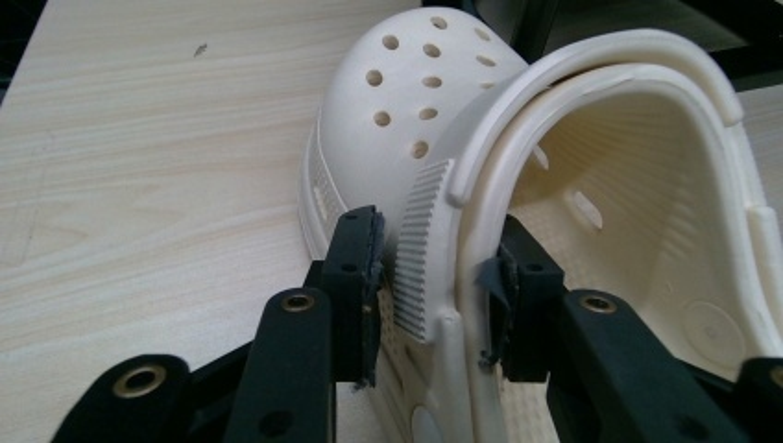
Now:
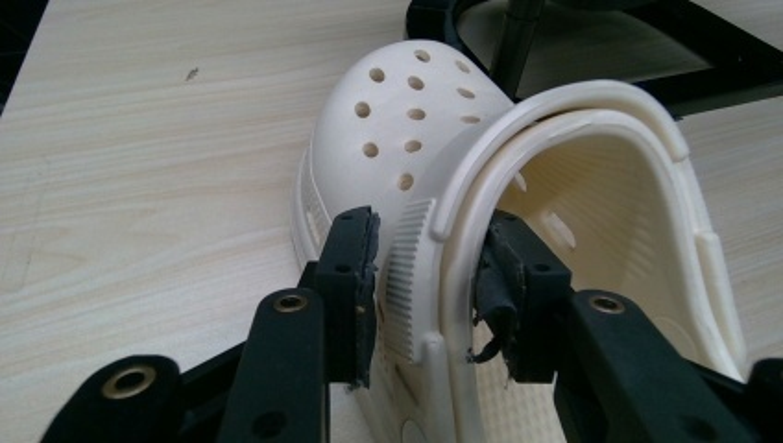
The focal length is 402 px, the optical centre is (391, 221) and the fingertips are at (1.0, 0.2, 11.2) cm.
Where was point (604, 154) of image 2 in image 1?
[641, 119]
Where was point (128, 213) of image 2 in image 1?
[132, 189]
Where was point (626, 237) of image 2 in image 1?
[664, 214]
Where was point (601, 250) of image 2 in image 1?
[632, 229]
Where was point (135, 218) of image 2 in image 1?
[139, 194]
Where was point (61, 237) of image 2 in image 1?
[64, 212]
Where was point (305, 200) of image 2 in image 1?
[312, 174]
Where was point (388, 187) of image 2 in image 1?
[401, 156]
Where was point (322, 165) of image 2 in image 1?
[330, 135]
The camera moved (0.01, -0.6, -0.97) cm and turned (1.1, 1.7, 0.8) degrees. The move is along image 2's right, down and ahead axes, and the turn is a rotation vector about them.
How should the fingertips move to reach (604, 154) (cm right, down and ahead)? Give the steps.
Same point in image 1: (641, 119)
Lens distortion: small
With the camera's turn undone = (641, 119) rotated by (-1.1, -1.7, -0.8) degrees = (622, 126)
Disparity in y = 126 - 154 = -28 px
Pixels from centre = 126 - 221 = -95 px
Depth = (focal length * move down - pixels from centre * move ahead) / disparity = (402 * (-0.6) - (-95) * (-0.97)) / (-28) = (-241.2 - 92.15) / (-28) = -333.35 / (-28) = 11.9 cm
Right of the camera = (x - centre x) * depth / focal length = (604 - 391) * 11.9 / 402 = 6.3 cm
Down from the camera = (y - centre y) * depth / focal length = (154 - 221) * 11.9 / 402 = -2.0 cm
From the fingertips = (right, down, depth) - fingertips = (6.3, -2.0, 11.9) - (1.0, 0.2, 11.2) = (5.3, -2.2, 0.7) cm
Would the fingertips close on that exact spot? no
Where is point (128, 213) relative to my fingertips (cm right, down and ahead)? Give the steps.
Same point in image 1: (132, 189)
Lens distortion: small
With the camera's turn undone = (132, 189) rotated by (-1.1, -1.7, -0.8) degrees = (115, 200)
Disparity in x = 115 - 128 = -13 px
Pixels from centre = 115 - 391 = -276 px
Depth = (focal length * move right - pixels from centre * move ahead) / disparity = (402 * 0.01 - (-276) * (-0.97)) / (-13) = (4.02 - 267.72) / (-13) = -263.7 / (-13) = 20.3 cm
Right of the camera = (x - centre x) * depth / focal length = (128 - 391) * 20.3 / 402 = -13.3 cm
Down from the camera = (y - centre y) * depth / focal length = (213 - 221) * 20.3 / 402 = -0.4 cm
From the fingertips = (right, down, depth) - fingertips = (-13.3, -0.4, 20.3) - (1.0, 0.2, 11.2) = (-14.3, -0.6, 9.1) cm
Would the fingertips close on that exact spot? no
